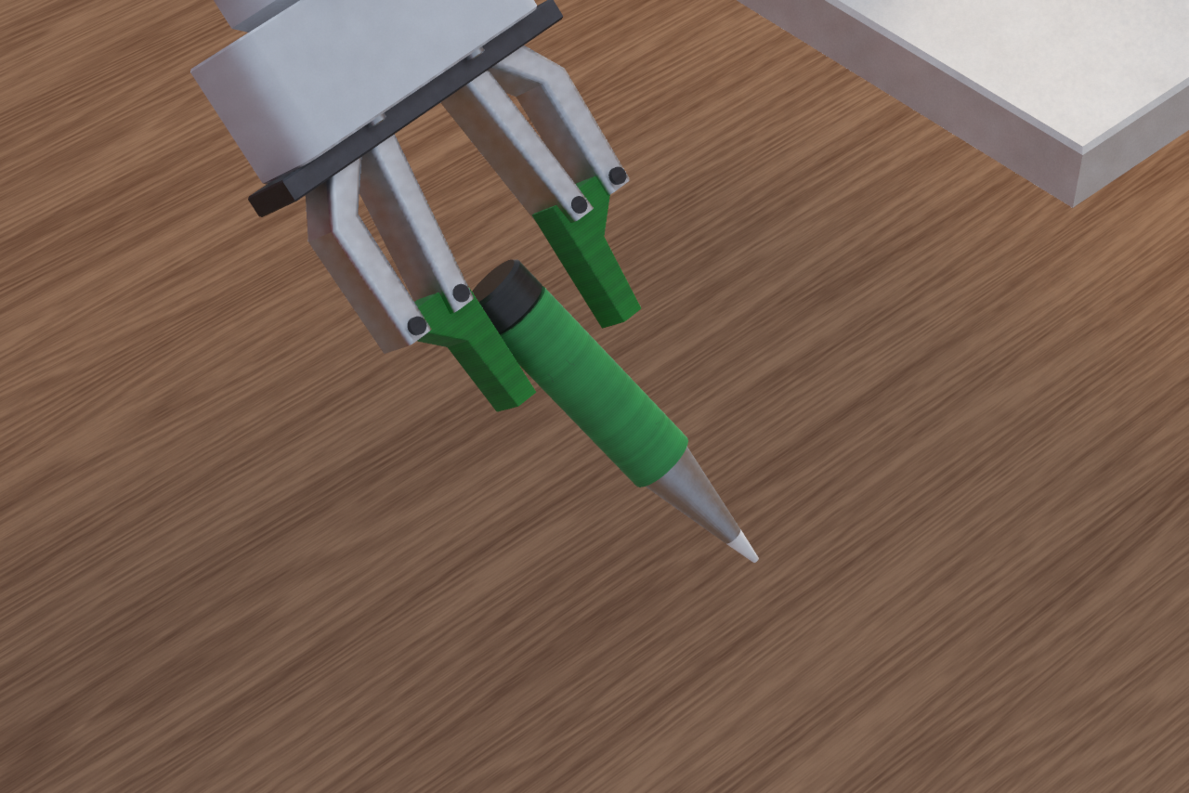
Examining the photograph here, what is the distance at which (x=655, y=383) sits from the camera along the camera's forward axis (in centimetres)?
193.1

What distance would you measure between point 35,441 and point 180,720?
311mm

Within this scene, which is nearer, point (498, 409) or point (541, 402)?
point (498, 409)

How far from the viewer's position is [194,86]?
2206 mm

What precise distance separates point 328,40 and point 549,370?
0.10 m

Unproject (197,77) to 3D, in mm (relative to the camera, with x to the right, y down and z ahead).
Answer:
(-95, -77, 576)

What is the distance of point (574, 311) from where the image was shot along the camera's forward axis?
199.1 cm

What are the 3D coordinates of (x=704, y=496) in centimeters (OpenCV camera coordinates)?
(2.9, 2.6, 62.0)

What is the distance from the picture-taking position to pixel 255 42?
0.56 meters

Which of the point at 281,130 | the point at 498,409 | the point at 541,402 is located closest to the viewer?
the point at 281,130

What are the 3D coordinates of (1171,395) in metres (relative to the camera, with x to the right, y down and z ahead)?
(0.464, -0.001, 1.924)

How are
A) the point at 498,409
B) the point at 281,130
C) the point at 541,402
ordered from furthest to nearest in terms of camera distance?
the point at 541,402
the point at 498,409
the point at 281,130

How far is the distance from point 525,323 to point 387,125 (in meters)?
0.06

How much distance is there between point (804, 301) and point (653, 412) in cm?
140.2

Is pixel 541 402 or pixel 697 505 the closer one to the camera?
pixel 697 505

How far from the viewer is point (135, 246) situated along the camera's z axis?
2.05 meters

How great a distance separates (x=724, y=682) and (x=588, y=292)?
1.12 metres

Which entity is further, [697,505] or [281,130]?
[697,505]

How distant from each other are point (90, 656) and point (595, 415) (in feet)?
3.91

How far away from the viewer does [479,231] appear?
2063mm

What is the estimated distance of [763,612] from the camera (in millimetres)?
1760

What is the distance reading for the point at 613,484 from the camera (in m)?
1.85

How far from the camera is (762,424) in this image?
189.8cm
